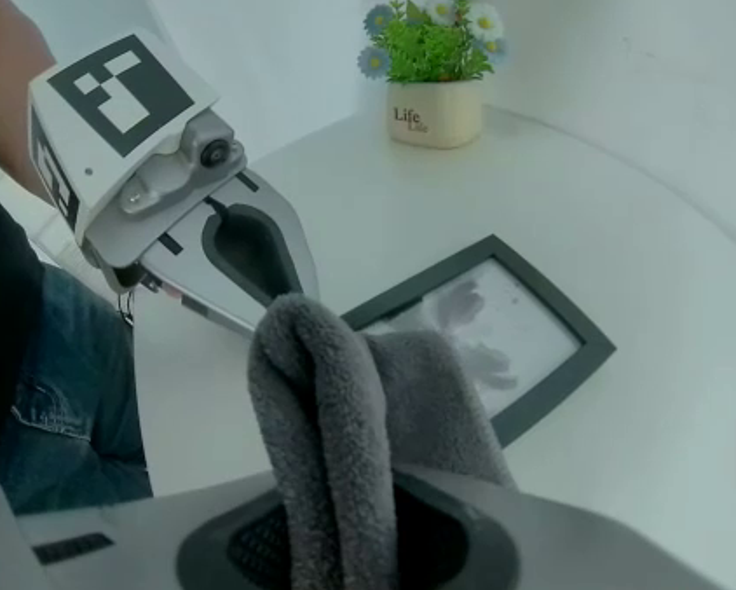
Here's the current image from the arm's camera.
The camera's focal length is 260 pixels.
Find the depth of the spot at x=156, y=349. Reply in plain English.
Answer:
It's 19.6 centimetres away.
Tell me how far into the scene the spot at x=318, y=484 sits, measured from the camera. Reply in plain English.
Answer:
The spot at x=318, y=484 sits about 6.1 centimetres away.
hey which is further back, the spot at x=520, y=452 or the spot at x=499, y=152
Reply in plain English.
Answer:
I think the spot at x=499, y=152.
